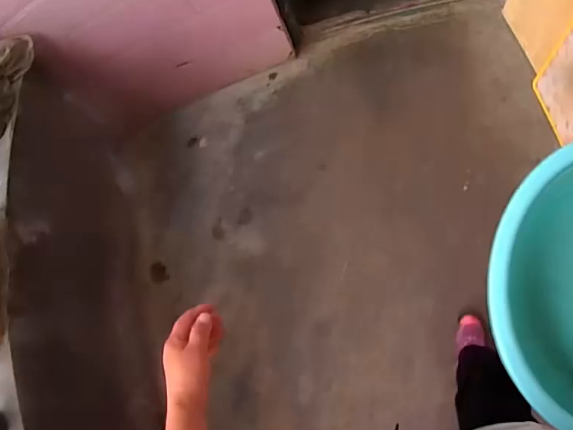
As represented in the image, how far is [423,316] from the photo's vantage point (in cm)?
128.3

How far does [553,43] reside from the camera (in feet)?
4.171

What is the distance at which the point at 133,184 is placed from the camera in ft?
5.864

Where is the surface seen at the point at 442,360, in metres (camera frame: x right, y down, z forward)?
(0.441, 0.417, 1.207)

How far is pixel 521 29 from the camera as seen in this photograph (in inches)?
56.09

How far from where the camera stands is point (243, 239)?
1620 mm

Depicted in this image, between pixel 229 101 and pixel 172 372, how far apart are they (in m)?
1.420

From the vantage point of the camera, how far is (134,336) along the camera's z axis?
1.487m

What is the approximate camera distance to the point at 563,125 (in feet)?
4.210

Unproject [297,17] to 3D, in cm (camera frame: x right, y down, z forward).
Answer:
(-0.2, -75.2, 163.7)

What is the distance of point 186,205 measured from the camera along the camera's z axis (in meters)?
1.723

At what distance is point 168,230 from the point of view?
1714 millimetres

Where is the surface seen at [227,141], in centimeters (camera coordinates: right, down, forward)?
(-23.1, -27.7, 171.9)
